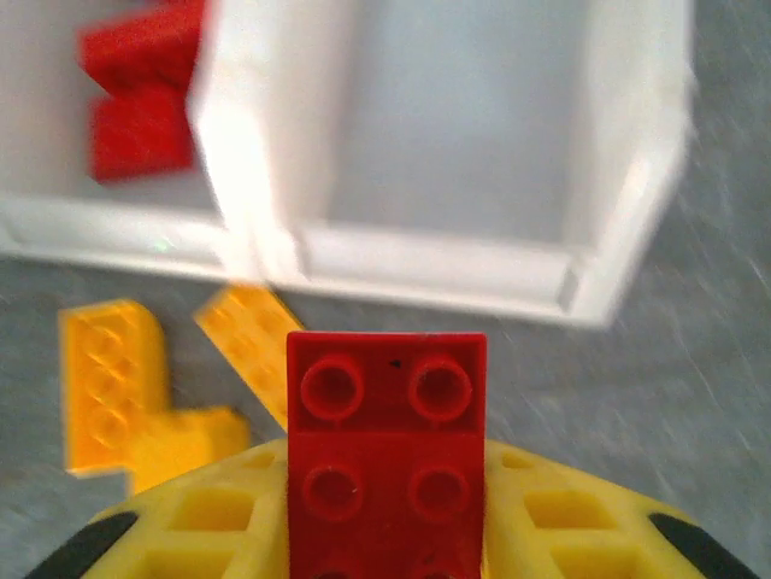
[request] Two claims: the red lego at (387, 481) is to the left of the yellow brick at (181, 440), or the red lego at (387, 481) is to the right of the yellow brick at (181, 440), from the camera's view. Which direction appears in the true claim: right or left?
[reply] right
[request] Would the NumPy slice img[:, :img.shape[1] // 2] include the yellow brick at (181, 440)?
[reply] yes
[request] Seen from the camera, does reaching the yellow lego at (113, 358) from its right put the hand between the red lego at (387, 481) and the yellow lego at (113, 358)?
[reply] yes
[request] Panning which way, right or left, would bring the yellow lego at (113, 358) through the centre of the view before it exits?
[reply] left
